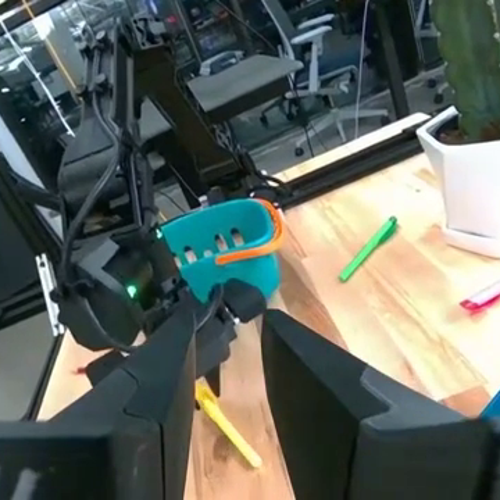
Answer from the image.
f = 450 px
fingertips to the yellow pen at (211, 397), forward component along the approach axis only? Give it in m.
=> About 0.270 m.
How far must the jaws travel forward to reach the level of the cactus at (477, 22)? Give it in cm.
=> About 35.6 cm.
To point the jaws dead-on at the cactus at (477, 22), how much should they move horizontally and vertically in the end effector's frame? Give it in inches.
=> Right 9.8 in, up 4.2 in.
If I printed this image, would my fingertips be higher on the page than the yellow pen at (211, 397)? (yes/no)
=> Yes.
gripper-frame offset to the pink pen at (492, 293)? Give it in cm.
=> Right 29.0 cm, down 14.3 cm, forward 30.7 cm.
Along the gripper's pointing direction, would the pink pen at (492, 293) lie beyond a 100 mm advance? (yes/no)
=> Yes.
